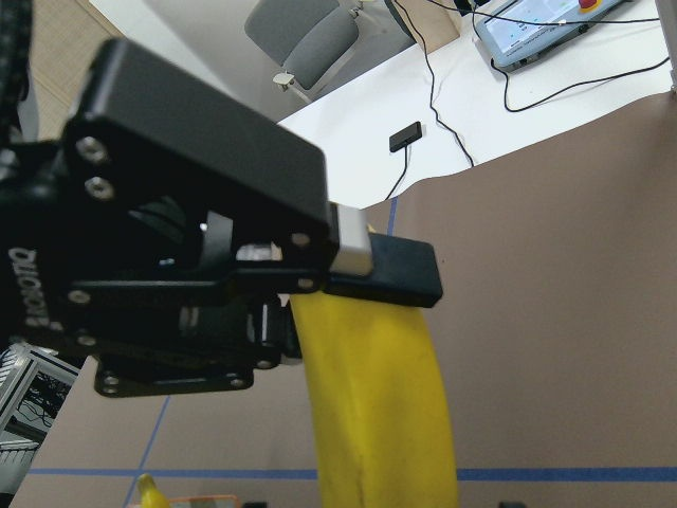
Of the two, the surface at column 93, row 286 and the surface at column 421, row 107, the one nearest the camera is the surface at column 93, row 286.
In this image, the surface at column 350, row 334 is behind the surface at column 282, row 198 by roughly 30 mm.
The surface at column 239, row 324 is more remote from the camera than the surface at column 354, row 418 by 27 mm.
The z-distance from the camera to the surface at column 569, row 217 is 522 mm.
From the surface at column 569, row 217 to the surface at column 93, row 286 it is 503 mm.
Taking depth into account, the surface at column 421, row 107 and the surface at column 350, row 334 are 986 mm apart.
